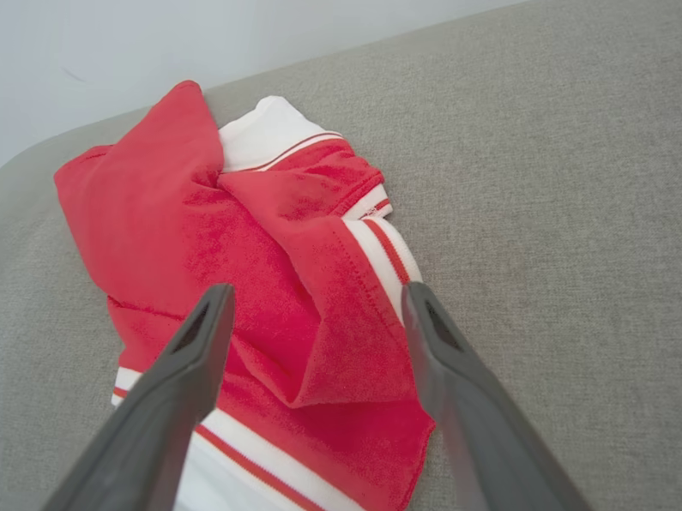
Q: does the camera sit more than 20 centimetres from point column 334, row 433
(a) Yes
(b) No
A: (b) No
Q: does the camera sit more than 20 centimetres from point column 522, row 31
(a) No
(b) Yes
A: (b) Yes
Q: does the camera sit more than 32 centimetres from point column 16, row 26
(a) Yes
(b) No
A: (a) Yes
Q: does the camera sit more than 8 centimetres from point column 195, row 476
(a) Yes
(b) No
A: (a) Yes
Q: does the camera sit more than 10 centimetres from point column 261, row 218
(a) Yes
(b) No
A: (a) Yes
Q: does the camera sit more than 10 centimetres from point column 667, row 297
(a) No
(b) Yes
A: (b) Yes
